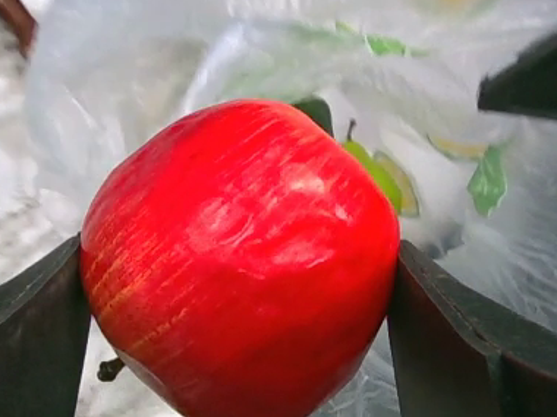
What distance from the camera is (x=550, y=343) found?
0.278 feet

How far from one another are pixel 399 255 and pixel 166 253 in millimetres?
53

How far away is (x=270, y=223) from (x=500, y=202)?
8.11 inches

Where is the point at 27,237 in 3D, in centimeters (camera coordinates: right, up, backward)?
(-16.6, -1.9, -37.7)

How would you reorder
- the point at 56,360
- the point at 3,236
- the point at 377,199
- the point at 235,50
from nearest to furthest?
the point at 56,360 < the point at 377,199 < the point at 235,50 < the point at 3,236

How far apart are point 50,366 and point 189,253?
0.034 m

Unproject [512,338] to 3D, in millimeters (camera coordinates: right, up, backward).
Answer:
(34, -19, -85)

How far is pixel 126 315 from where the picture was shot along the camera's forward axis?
120 millimetres

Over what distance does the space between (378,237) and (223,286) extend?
0.037 metres

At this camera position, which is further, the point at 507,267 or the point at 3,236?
the point at 3,236

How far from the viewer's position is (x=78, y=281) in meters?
0.125

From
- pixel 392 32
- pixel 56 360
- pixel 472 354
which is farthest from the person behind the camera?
pixel 392 32

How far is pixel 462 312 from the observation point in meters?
0.097

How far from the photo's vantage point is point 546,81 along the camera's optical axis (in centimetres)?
25.0

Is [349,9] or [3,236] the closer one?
[349,9]

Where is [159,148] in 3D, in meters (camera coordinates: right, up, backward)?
(-0.028, 0.014, -0.132)

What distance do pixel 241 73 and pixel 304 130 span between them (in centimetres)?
9.1

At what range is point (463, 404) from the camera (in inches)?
3.62

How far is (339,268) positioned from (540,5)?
0.194 m

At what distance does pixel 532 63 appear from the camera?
24.8 cm

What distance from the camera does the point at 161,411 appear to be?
1.256 ft

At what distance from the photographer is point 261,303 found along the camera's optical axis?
0.379 ft

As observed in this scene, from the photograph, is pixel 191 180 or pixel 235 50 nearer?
pixel 191 180
